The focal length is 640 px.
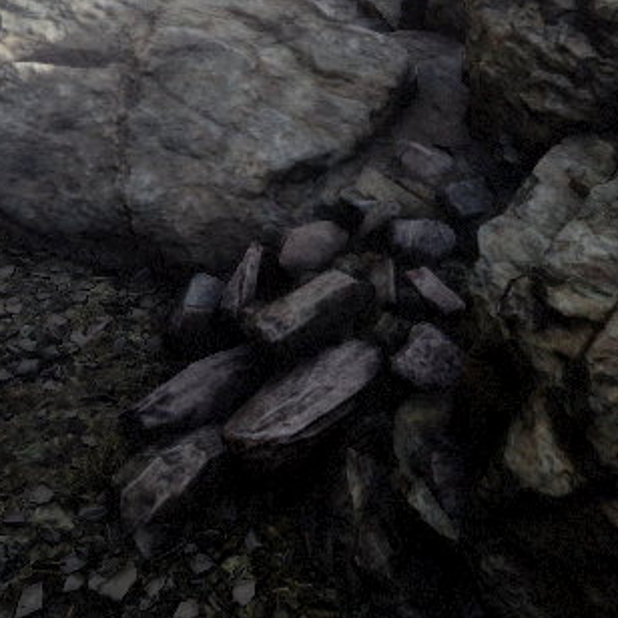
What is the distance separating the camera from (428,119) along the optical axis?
791 cm

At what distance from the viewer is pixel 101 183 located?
24.8ft

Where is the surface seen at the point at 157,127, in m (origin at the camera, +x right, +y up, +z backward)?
(-1.65, 2.11, -7.64)

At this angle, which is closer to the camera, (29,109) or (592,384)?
(592,384)

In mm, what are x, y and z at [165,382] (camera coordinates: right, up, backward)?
(-1207, -615, -6229)

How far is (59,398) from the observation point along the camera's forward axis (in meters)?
5.94

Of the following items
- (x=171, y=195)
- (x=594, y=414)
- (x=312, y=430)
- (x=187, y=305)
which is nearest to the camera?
(x=594, y=414)

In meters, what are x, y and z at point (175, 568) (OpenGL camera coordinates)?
(-0.82, -1.70, -4.74)

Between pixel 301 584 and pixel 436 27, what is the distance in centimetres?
802

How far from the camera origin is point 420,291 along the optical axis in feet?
19.0

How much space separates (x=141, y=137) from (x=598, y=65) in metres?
5.02

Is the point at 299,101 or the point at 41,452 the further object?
the point at 299,101

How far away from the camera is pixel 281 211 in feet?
23.9

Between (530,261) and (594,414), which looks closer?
(594,414)

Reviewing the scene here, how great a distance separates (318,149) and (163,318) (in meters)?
2.53

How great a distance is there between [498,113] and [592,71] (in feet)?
4.30

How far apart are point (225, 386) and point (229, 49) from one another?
4.16 metres

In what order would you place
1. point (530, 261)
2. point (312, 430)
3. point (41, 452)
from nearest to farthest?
point (530, 261), point (312, 430), point (41, 452)

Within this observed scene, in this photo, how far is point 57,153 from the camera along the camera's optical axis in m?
7.58

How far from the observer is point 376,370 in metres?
5.34

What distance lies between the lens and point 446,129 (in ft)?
25.3

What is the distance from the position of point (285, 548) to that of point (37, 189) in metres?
4.96

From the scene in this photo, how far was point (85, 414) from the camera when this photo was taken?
5818mm
